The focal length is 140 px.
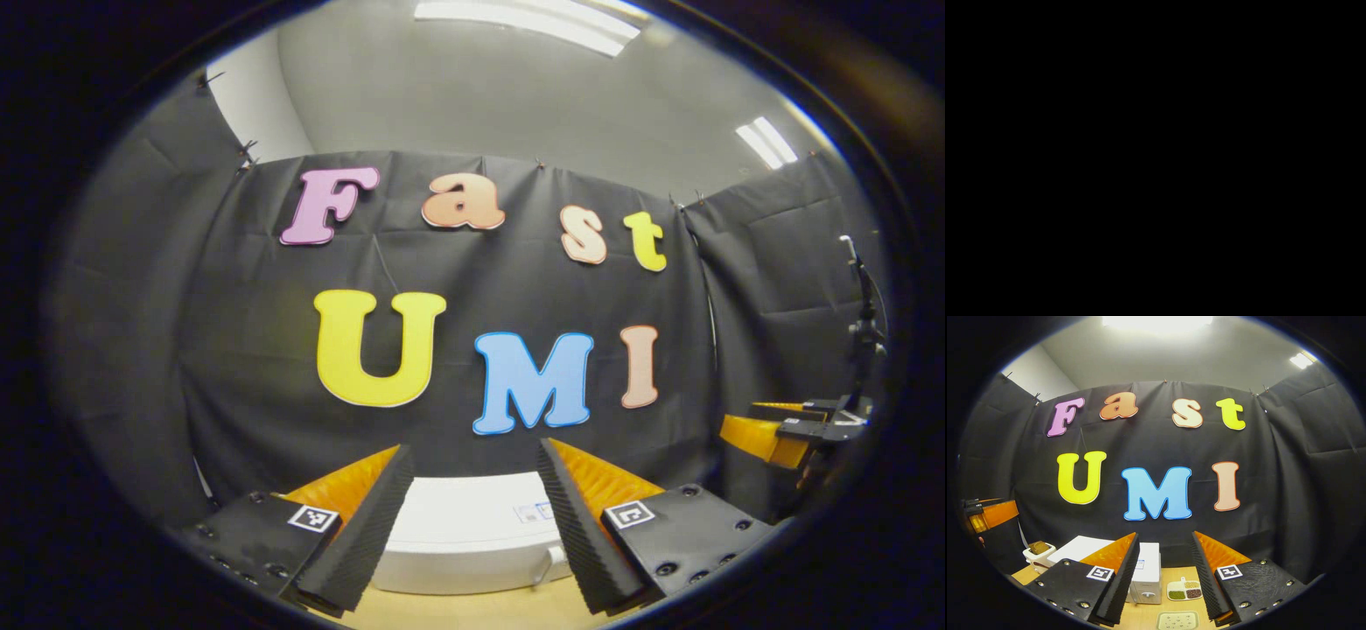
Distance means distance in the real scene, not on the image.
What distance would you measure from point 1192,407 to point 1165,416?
6.54 inches

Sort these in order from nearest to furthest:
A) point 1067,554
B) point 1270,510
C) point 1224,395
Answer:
point 1067,554 < point 1270,510 < point 1224,395

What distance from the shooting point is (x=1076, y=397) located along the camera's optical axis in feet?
2.134

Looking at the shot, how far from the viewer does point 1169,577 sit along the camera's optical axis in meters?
0.462

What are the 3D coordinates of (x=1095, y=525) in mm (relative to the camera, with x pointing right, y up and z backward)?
(-293, -280, -574)

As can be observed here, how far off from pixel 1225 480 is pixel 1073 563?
0.673 metres

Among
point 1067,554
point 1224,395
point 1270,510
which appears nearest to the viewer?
point 1067,554

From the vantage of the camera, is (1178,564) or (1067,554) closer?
(1067,554)

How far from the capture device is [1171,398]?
2.164ft

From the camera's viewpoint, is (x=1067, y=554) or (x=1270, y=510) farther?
(x=1270, y=510)

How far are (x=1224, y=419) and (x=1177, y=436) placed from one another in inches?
11.86

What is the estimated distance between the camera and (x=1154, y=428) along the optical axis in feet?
2.080

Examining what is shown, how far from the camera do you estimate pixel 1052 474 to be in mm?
581

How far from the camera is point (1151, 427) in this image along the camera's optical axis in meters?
0.634

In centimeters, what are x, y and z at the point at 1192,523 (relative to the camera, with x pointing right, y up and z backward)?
(16.6, -26.9, -59.4)

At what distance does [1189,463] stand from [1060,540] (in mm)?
834

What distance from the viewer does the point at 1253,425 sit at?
625 millimetres

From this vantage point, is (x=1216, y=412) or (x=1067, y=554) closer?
(x=1067, y=554)

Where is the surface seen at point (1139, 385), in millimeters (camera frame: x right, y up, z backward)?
(-111, 590, -672)

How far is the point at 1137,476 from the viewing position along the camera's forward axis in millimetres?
612

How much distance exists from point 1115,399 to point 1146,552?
0.833 m

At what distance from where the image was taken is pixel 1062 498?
1.877 ft

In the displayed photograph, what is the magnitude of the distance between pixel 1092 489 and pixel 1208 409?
2.477 feet
